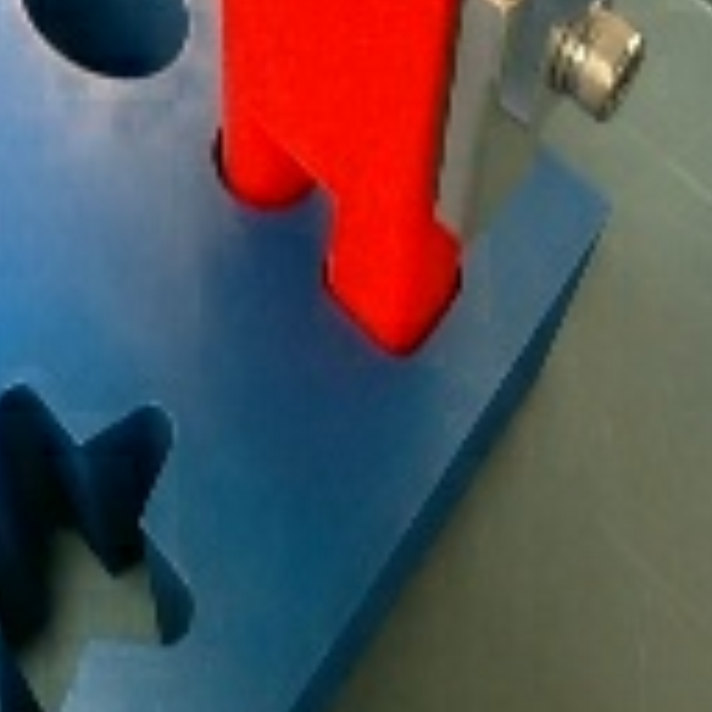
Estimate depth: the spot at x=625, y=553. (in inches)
Looks like 8.5 inches.
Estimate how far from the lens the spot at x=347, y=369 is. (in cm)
Somewhere near 16.6 centimeters.
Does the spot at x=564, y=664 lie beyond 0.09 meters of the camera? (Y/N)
Y
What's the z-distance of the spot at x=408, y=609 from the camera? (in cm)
Its depth is about 20.3 centimeters.
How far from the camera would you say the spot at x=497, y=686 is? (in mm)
I'd say 199 millimeters.
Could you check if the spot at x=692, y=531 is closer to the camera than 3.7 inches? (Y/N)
N
